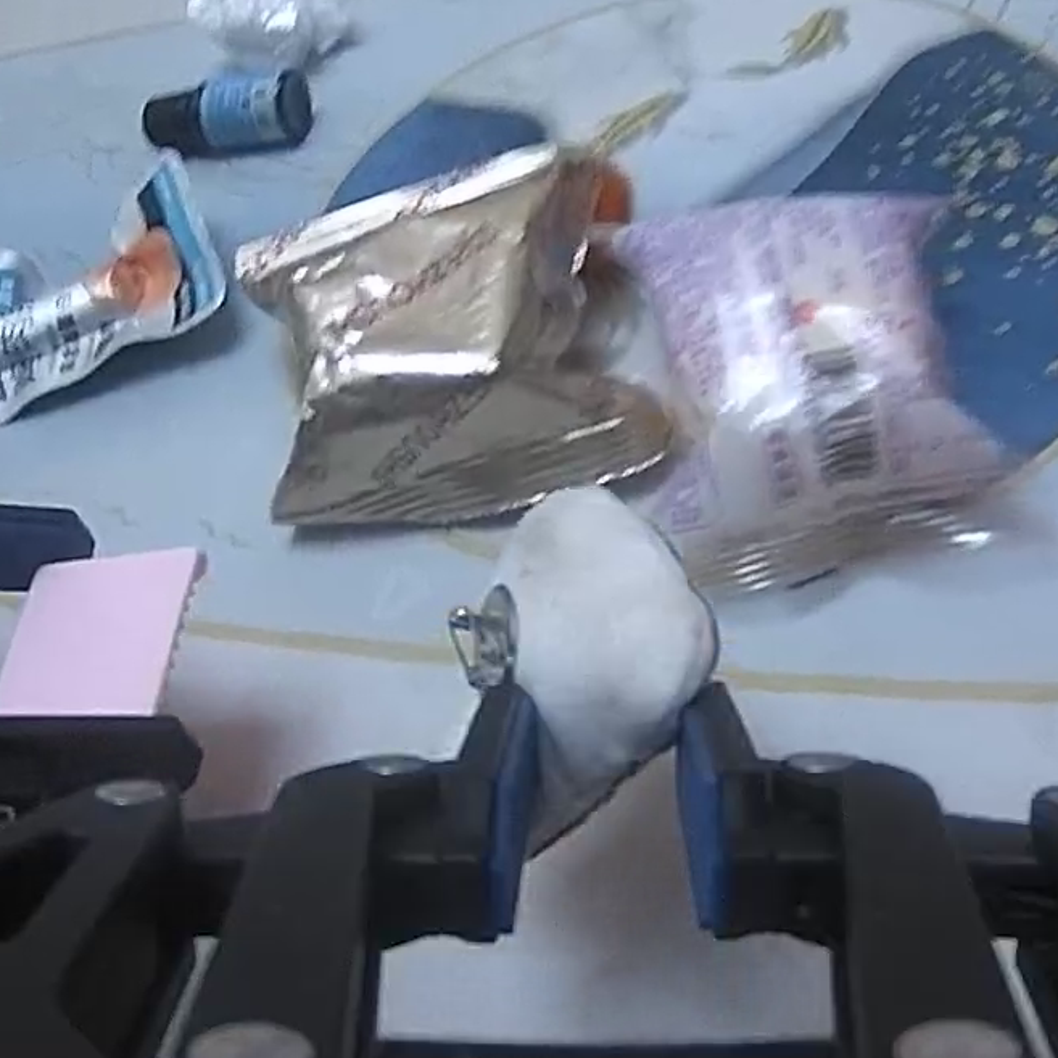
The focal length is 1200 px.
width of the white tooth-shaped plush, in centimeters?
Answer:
Just about 2.5 centimetres.
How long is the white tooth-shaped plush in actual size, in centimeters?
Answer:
It's 3.6 centimetres long.
